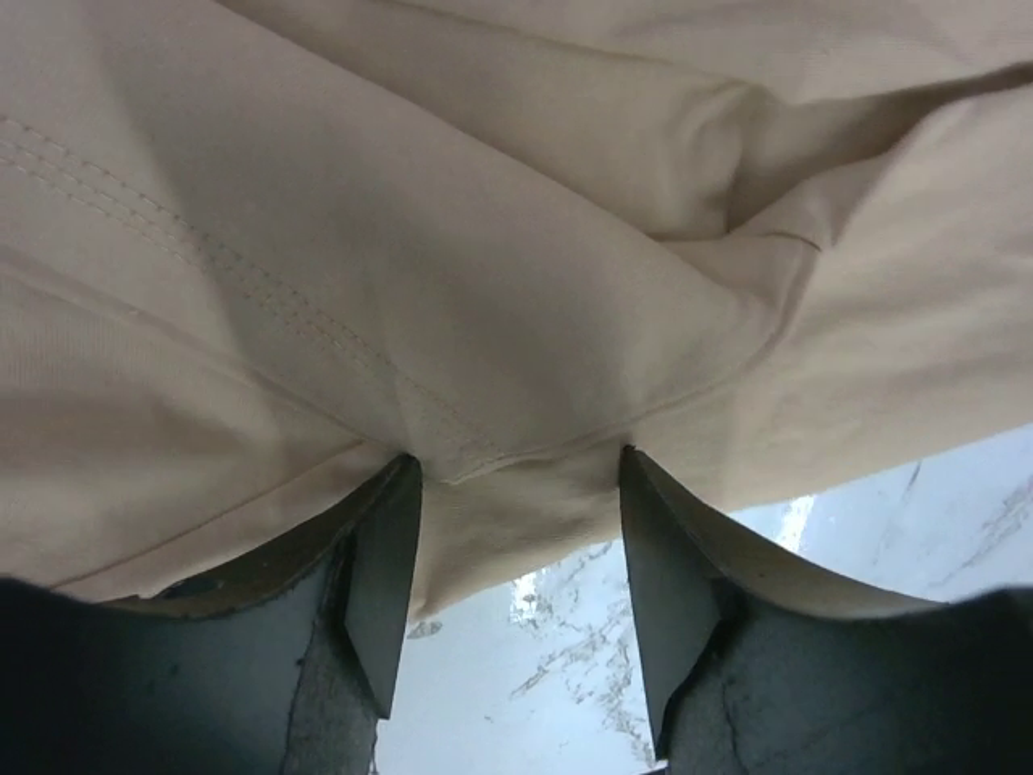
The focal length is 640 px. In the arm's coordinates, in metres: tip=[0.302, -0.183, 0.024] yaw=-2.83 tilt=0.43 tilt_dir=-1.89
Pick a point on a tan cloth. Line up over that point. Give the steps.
Tan cloth: pixel (501, 241)
Going straight down, the gripper lands at: (518, 468)
Gap right in the picture: about -0.004 m
Gap up in the picture: about 0.056 m
Picture right, in the arm's axes = (cos(yaw), sin(yaw)) = (cos(-2.83), sin(-2.83)) = (-0.952, -0.307)
Picture up, in the arm's axes = (-sin(yaw), cos(yaw)) = (0.307, -0.952)
Move = gap right * picture right + gap up * picture up = -0.004 * (-0.952, -0.307) + 0.056 * (0.307, -0.952) = (0.021, -0.052) m
Goal = tip + move = (0.302, -0.183) + (0.021, -0.052) = (0.323, -0.235) m
Length of the move = sqrt(0.021^2 + (-0.052)^2) = 0.056 m
Lined up before moving (within 0.02 m)? 0.056 >= 0.02, so no
